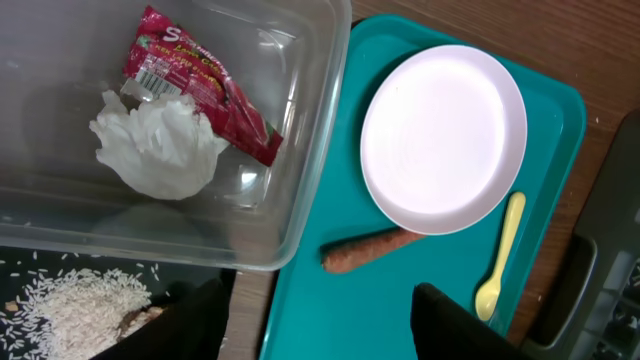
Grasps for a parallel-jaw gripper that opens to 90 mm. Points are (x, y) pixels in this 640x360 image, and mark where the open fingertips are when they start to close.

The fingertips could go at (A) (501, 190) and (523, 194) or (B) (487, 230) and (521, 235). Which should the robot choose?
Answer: B

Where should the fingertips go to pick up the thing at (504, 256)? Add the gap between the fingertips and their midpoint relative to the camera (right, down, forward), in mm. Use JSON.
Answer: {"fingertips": [[481, 255], [511, 257]], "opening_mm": 46, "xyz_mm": [212, 91, 390]}

